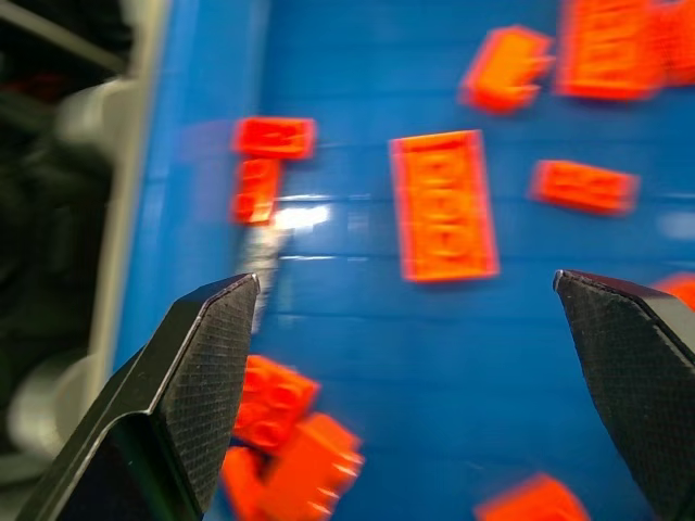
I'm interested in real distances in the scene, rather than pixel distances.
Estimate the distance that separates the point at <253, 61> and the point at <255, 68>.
Approx. 0.4 cm.
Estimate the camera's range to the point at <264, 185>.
Approx. 19.7 cm.
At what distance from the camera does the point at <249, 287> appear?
Approx. 9.9 cm.
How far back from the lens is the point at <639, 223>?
Approx. 17.3 cm.
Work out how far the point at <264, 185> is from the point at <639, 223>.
Approx. 16.0 cm.
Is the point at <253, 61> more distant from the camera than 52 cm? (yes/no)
No.
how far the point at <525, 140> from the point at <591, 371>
Approx. 12.5 cm.
